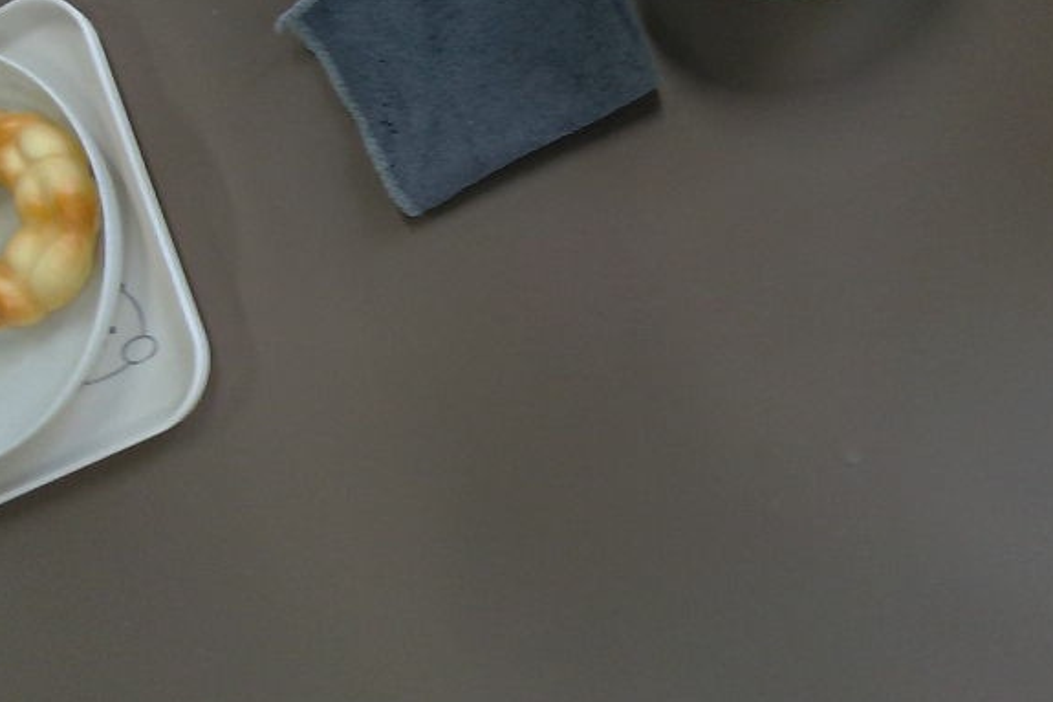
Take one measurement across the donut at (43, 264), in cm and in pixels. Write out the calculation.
Physical size ≈ 9.1 cm
Edges: (46, 118), (46, 316)
Size in pixels = 316 − 118 = 198 px
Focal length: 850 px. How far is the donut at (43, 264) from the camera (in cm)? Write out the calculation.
Distance = focal length × physical size / size in pixels = 850 × 9.1 / 198 = 39.1 cm
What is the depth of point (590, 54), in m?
0.35
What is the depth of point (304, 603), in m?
0.38
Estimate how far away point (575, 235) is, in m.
0.36
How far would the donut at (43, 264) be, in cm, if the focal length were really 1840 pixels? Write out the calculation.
Distance = focal length × physical size / size in pixels = 1840 × 9.1 / 198 = 84.6 cm
